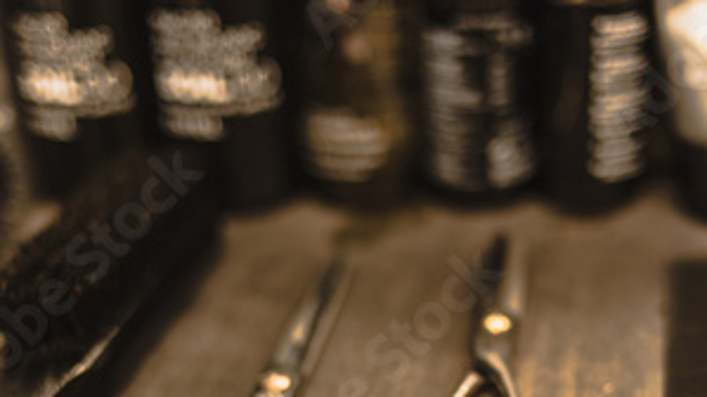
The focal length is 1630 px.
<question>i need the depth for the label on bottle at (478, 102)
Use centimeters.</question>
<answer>Estimated at 63.0 cm.</answer>
